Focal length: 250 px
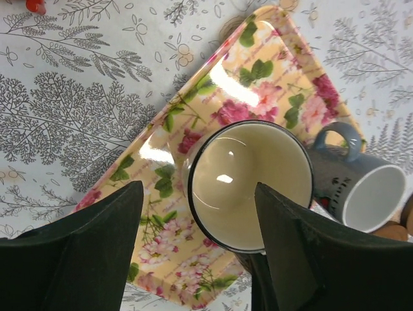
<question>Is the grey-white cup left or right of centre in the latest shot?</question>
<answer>right</answer>
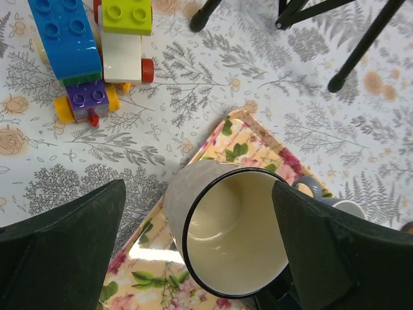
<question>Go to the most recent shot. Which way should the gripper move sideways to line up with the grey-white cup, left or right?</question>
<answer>right</answer>
